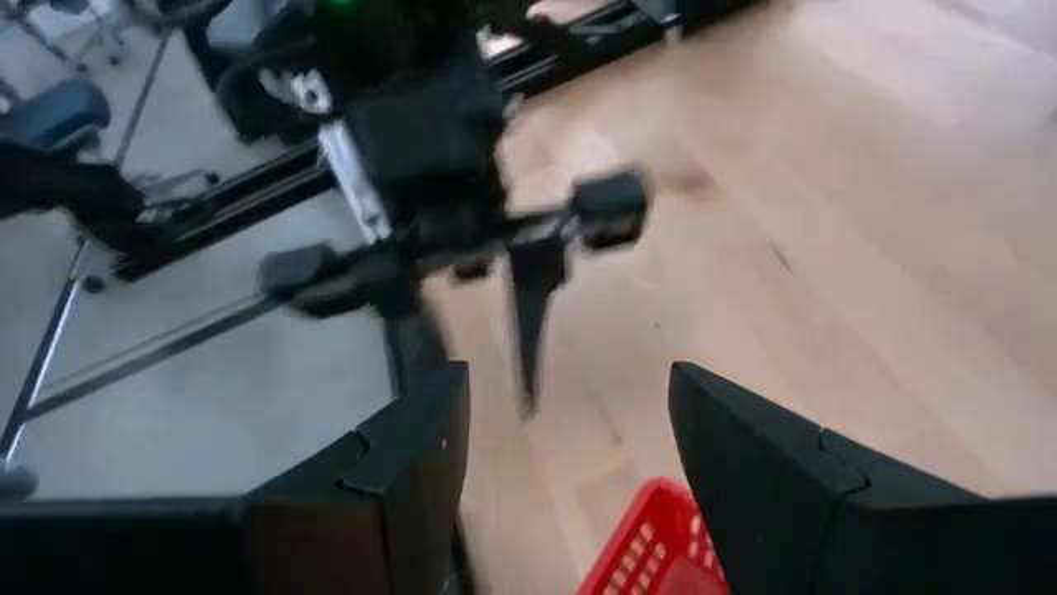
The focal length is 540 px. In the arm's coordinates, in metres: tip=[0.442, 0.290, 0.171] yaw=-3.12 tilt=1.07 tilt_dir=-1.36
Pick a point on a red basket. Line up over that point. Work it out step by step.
Red basket: pixel (658, 561)
Where the gripper would land: (677, 568)
Offset right in the image ≈ -0.007 m
Offset up in the image ≈ 0.001 m
Image right, in the arm's axes = (cos(yaw), sin(yaw)) = (cos(-3.12), sin(-3.12)) = (-1.000, -0.022)
Image up, in the arm's axes = (-sin(yaw), cos(yaw)) = (0.022, -1.000)
Move = offset right × image right + offset up × image up = -0.007 × (-1.000, -0.022) + 0.001 × (0.022, -1.000) = (0.007, -0.001) m
Goal = tip + move = (0.442, 0.290) + (0.007, -0.001) = (0.449, 0.289) m
Length of the move = √(0.007² + (-0.001)²) = 0.007 m
Lined up already (within 0.02 m)? 0.007 < 0.02, so yes
